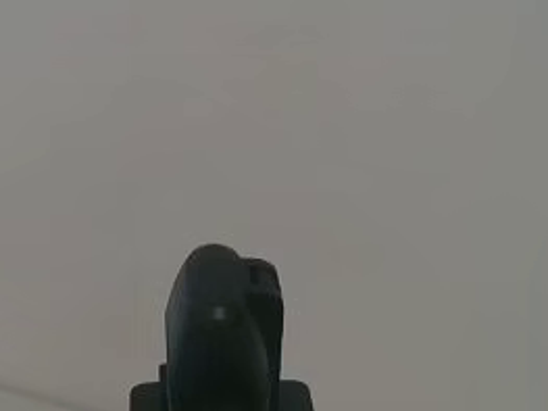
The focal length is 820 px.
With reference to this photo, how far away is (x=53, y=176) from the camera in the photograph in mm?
643

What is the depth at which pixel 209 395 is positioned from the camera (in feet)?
0.478

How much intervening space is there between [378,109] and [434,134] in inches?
1.52

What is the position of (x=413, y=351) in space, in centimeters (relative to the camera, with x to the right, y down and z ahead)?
(9.4, 10.0, 56.8)

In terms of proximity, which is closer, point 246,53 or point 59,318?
point 246,53

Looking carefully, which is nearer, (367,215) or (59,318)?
(367,215)

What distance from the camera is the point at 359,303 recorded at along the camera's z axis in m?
0.572

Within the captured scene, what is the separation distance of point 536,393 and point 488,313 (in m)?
0.061

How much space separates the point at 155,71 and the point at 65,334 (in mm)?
244

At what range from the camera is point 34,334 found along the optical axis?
69.5 centimetres

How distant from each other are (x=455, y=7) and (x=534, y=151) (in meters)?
0.097

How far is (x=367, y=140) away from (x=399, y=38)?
0.066 metres

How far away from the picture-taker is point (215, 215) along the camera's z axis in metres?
0.599

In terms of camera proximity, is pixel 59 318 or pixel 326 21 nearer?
pixel 326 21

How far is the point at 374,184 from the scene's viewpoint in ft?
1.790

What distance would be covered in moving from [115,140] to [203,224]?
0.302 ft

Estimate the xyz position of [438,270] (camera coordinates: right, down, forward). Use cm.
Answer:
(10.6, 4.3, 54.5)

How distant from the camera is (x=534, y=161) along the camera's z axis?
0.504 m

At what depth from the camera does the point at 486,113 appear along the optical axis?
508 mm

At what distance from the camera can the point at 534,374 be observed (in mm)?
542

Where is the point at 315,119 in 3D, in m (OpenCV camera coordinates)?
(0.026, -0.056, 0.551)
